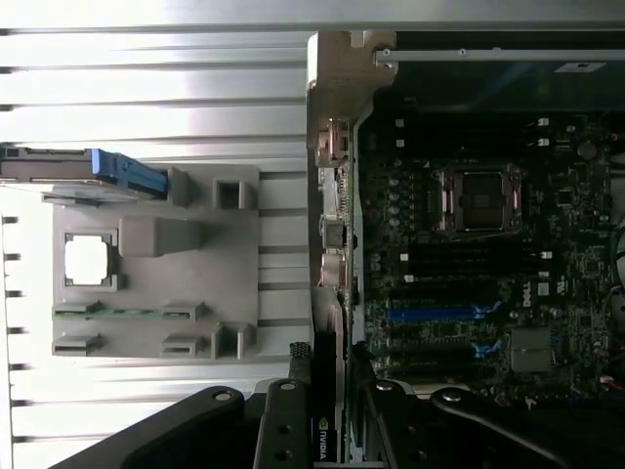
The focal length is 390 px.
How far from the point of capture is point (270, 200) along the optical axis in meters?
0.41

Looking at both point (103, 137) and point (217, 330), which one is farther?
point (103, 137)

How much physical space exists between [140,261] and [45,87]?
0.707ft

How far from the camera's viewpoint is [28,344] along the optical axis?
0.41 meters

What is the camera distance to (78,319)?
0.41 metres

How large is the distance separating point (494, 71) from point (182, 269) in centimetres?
33.9

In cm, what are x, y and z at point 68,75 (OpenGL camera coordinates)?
(-26.2, 17.6, -41.1)

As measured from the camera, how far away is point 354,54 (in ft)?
0.39

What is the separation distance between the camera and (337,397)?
0.426ft

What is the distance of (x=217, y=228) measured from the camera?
40.9cm

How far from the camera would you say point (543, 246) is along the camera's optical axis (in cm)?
39.7

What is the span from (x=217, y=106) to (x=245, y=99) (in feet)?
0.10

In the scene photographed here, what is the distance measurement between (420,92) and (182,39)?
0.26 m

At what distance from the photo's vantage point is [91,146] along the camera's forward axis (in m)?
0.41

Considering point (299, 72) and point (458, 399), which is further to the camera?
point (299, 72)

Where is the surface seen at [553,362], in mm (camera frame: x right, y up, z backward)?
(254, -129, -401)

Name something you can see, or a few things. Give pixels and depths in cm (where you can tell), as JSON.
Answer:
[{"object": "motherboard", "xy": [469, 253], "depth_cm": 39.8}, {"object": "gpu", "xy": [326, 430]}]

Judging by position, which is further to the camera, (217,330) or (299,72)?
(299,72)
